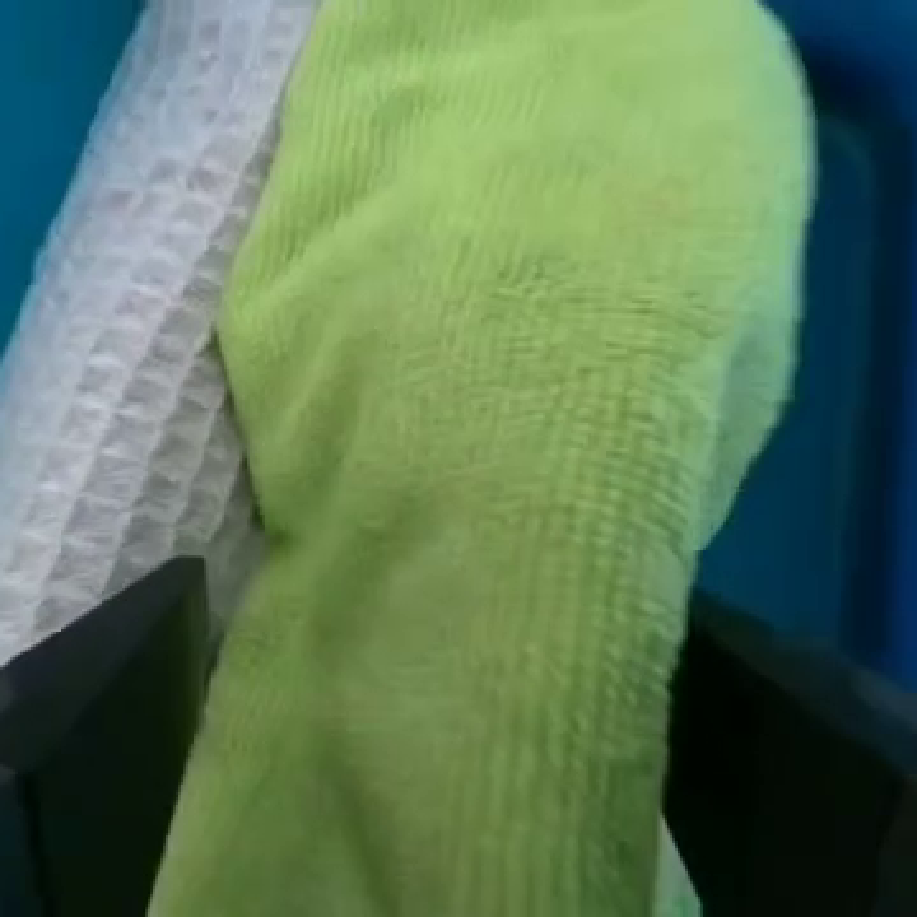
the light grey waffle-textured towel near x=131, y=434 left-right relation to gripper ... left
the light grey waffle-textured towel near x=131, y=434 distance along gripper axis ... 0.9 centimetres
